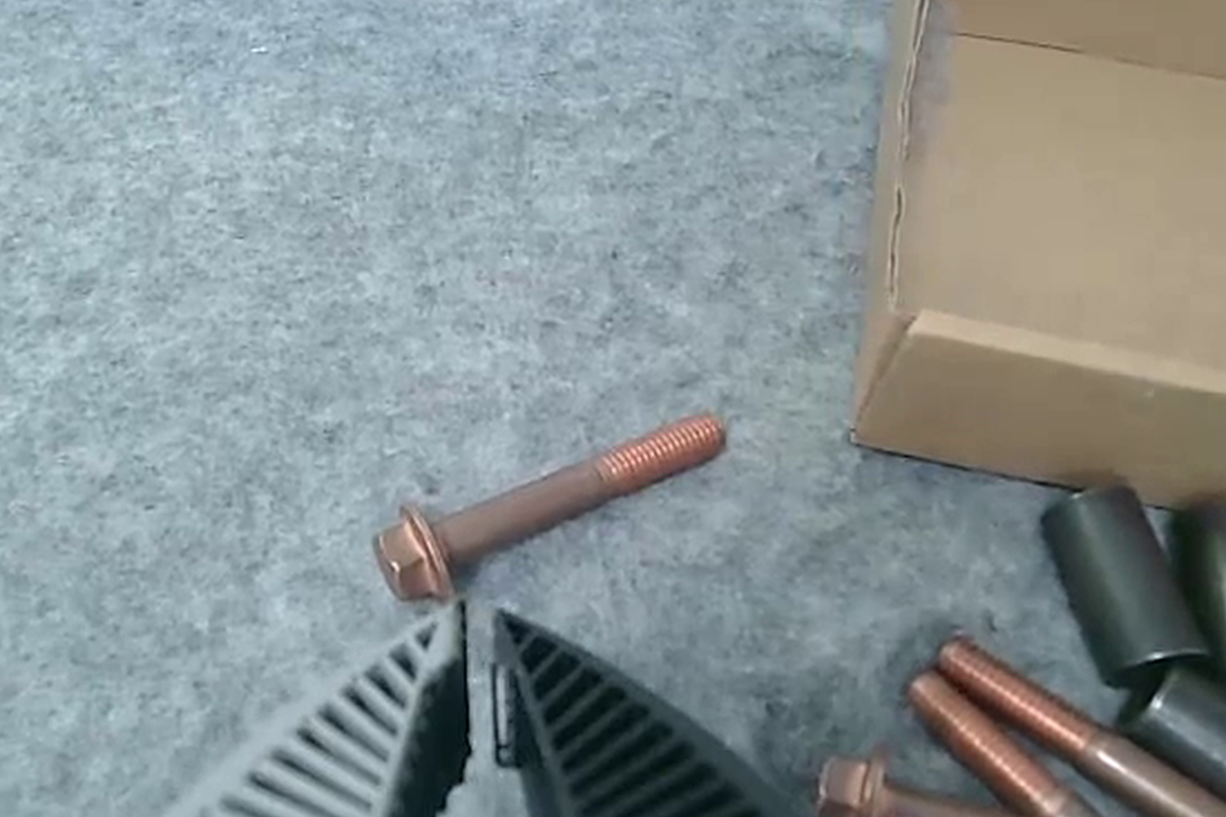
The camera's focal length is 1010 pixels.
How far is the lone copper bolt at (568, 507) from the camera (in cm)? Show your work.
Real size: about 6.5 cm
Endpoints: (381, 568), (700, 465)
Size in pixels = sqrt((700 - 381)^2 + (568 - 465)^2) = 335 px
Distance = focal length * real size / size in pixels = 1010 * 6.5 / 335 = 19.6 cm
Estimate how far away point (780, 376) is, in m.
0.211
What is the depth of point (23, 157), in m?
0.239
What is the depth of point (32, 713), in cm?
17.4
